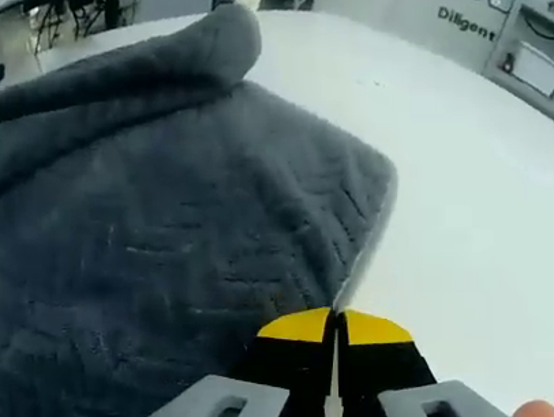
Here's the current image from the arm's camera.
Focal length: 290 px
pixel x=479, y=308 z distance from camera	130 mm.
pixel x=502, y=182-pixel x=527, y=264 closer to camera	Pixel x=527, y=264.
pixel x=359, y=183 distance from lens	182 mm.
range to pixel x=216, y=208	153 mm.
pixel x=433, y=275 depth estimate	145 mm.
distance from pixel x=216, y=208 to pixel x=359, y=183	92 mm.
